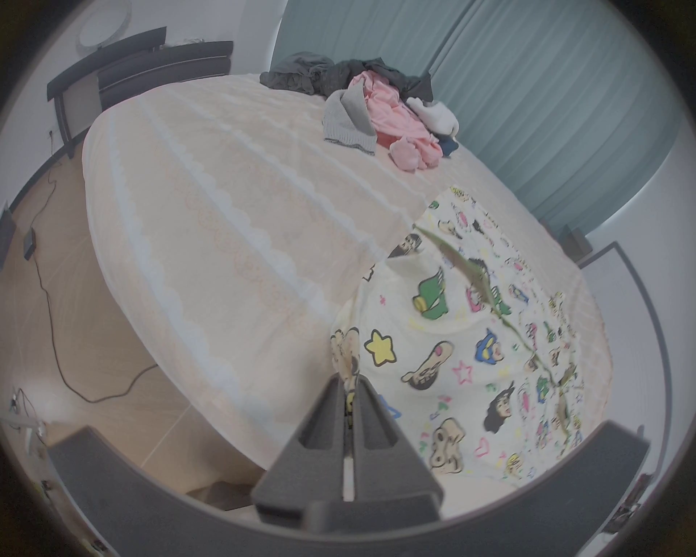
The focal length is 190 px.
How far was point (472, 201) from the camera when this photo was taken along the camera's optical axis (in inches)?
13.25

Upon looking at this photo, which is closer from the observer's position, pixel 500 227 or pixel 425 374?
pixel 425 374

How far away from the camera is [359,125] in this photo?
0.966 feet

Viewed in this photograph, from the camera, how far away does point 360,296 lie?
13.2cm

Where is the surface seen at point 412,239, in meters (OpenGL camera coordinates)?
(0.071, 0.044, -0.199)

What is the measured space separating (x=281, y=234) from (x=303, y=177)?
85 mm

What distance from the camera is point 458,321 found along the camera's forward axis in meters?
0.16

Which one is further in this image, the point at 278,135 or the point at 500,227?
the point at 500,227

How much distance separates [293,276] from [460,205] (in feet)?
1.08

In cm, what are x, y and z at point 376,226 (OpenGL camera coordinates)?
(3.0, 5.4, -18.9)

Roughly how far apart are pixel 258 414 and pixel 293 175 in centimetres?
21.3

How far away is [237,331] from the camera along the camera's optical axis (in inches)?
4.09

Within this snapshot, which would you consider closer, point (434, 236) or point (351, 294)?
point (351, 294)

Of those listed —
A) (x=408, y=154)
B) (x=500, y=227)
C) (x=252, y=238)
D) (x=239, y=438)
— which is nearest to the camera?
(x=239, y=438)

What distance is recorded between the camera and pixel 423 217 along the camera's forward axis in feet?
0.75

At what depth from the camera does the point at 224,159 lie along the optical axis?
15.9cm

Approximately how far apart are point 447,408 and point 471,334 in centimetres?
7.4

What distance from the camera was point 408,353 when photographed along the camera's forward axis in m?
0.12

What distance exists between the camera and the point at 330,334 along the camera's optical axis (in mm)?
121

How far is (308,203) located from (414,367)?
0.17 m

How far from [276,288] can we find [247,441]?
10.2 centimetres

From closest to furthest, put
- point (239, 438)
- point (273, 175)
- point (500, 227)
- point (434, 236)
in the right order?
1. point (239, 438)
2. point (273, 175)
3. point (434, 236)
4. point (500, 227)

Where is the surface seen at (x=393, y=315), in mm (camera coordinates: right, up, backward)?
(33, -27, -132)
